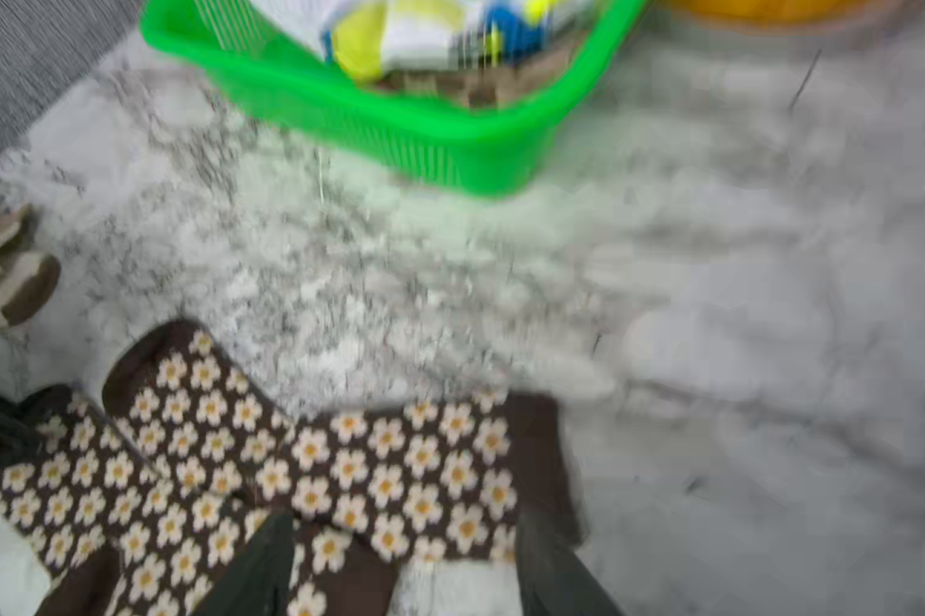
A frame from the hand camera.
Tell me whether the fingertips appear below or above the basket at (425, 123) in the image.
below

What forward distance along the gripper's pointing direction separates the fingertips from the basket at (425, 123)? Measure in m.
0.166 m

